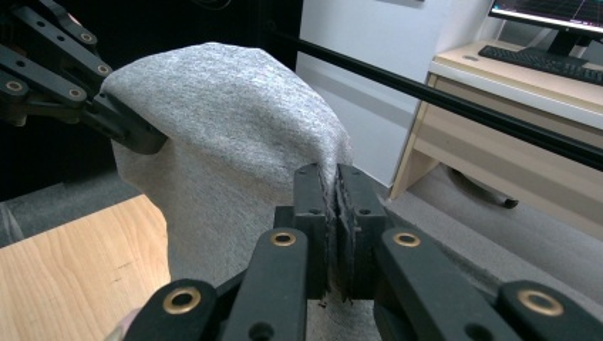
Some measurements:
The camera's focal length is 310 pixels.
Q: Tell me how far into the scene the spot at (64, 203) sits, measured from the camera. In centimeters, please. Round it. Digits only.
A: 136
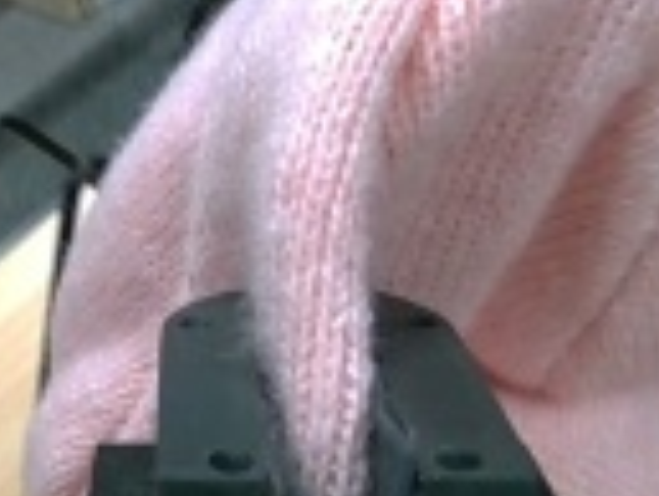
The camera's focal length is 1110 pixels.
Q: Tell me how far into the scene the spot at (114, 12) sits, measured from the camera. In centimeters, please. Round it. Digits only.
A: 165
